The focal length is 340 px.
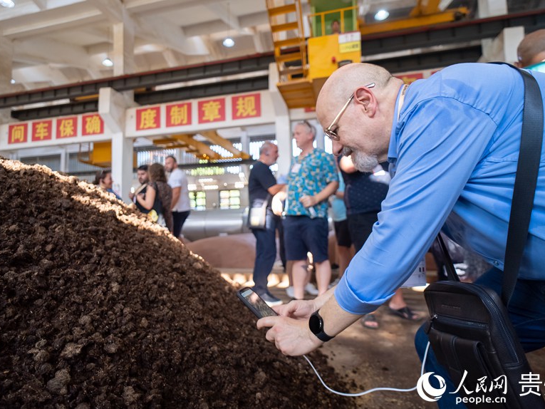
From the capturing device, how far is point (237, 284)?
2599 mm

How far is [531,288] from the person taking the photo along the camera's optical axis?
3.09 feet

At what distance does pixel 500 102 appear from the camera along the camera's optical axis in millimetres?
744

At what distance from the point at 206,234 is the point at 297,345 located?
897 cm

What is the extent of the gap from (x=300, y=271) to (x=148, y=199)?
174cm

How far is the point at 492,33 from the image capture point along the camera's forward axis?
5.53m

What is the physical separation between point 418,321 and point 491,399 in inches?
73.6

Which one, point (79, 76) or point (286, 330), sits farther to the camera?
point (79, 76)

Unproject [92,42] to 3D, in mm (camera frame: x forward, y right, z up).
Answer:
(10572, -5737, 5151)

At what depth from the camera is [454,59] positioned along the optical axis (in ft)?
20.1

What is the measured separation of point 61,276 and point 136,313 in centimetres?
28

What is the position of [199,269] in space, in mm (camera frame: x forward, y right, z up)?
(1909, -419, -372)

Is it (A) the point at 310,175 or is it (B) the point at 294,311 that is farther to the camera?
(A) the point at 310,175

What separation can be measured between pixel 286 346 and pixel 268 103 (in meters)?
6.28

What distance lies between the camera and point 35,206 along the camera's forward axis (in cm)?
136

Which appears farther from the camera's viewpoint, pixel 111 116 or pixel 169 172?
pixel 111 116

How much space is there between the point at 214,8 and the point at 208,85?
2.67m

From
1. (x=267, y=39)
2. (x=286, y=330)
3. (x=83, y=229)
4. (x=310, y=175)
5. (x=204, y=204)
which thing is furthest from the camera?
(x=204, y=204)

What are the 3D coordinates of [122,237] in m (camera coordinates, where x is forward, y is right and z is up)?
(1.56, -0.71, -0.16)

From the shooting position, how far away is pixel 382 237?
2.45 feet

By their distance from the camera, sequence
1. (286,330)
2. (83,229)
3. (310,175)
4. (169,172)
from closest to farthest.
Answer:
(286,330)
(83,229)
(310,175)
(169,172)

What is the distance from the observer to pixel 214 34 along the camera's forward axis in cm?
1065

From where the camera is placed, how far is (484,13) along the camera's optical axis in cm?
638
